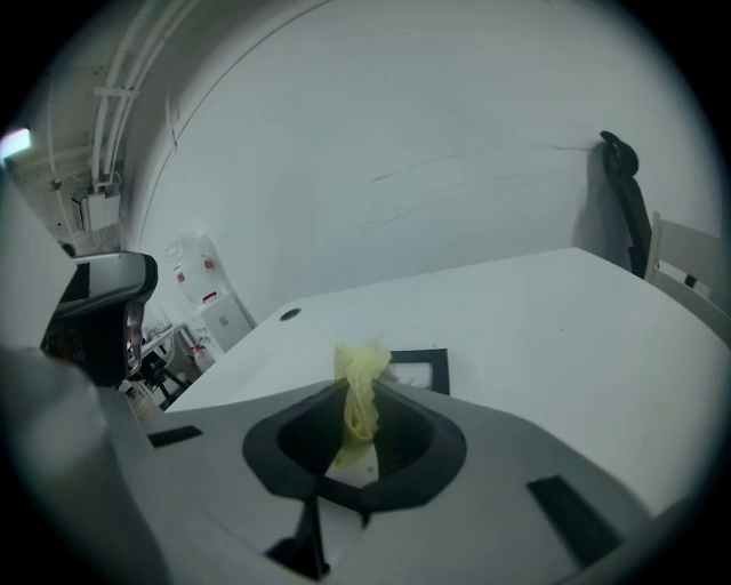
(1) Please estimate how far the cloth at column 361, row 394 lies from point column 229, row 213.
Solution: Around 114.5 cm.
(2) Compare the depth of the cloth at column 361, row 394 and point column 434, row 213. Which is farther?
Solution: I'd go with point column 434, row 213.
(3) Give the 3D distance separating point column 434, row 213 and point column 239, row 305.
Solution: 131.5 cm or so.
